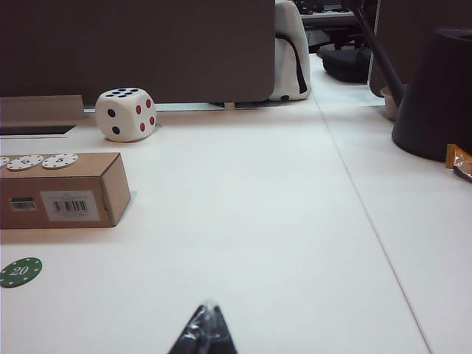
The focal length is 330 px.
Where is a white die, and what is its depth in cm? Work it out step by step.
Location: (126, 113)
Edge pixels: (125, 88), (125, 141)
Size in the image = 141 - 88 = 53 px
True size ~ 10.2 cm
Distance = focal length * true size / size in the image = 330 * 10.2 / 53 = 63.5 cm
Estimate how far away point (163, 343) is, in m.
0.26
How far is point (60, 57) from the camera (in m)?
0.72
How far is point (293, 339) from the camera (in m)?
0.25
